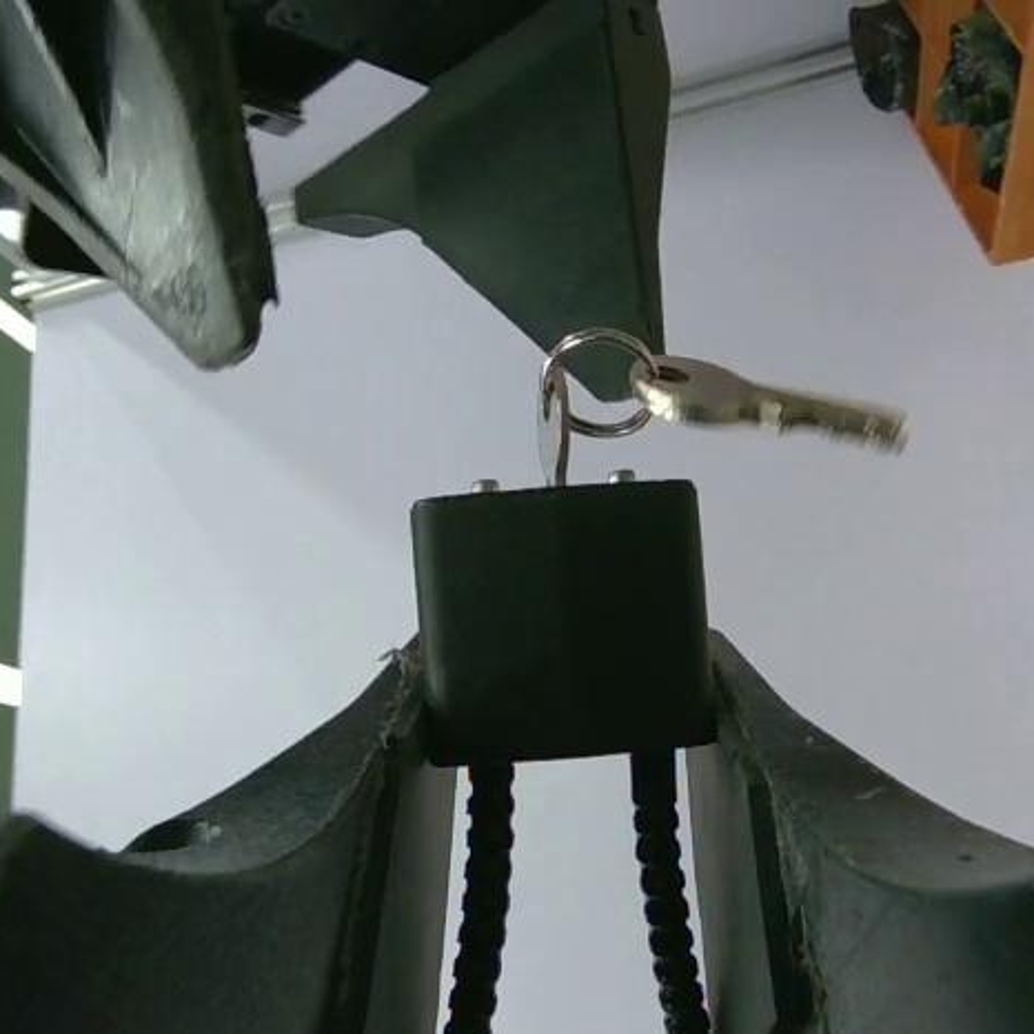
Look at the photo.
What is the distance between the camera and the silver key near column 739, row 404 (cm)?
Roughly 15.8 cm
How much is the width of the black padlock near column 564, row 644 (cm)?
Roughly 3.2 cm
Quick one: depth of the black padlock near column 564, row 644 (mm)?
Roughly 106 mm
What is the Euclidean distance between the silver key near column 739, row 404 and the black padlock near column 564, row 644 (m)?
Roughly 0.069 m
